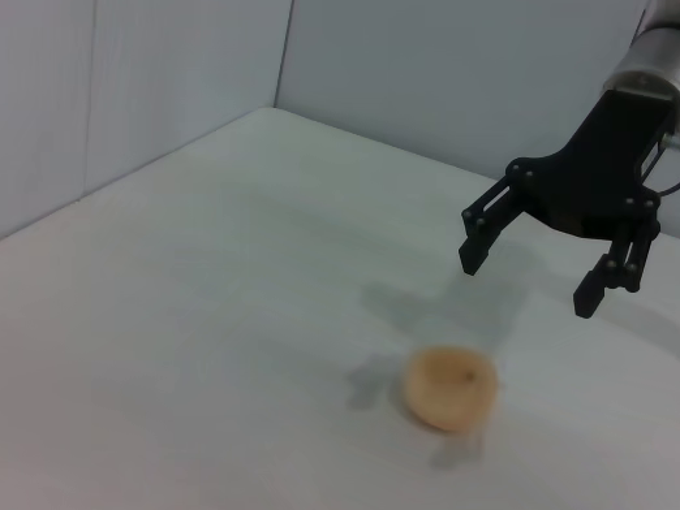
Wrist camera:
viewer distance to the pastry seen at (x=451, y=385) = 548 mm
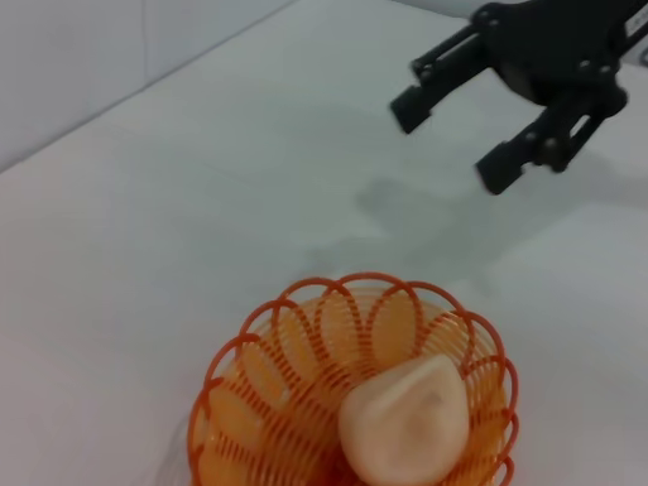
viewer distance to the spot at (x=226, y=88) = 676 mm
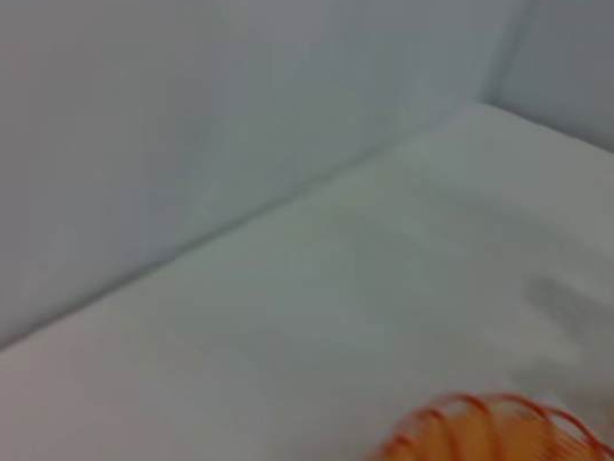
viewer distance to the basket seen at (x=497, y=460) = 418 mm
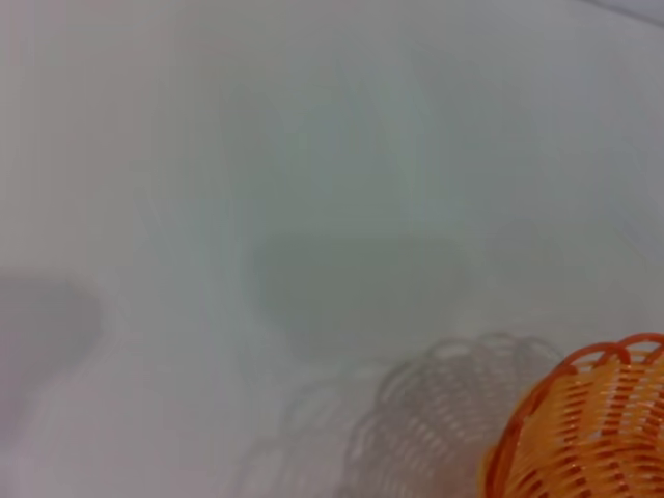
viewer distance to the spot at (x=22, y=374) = 182 mm
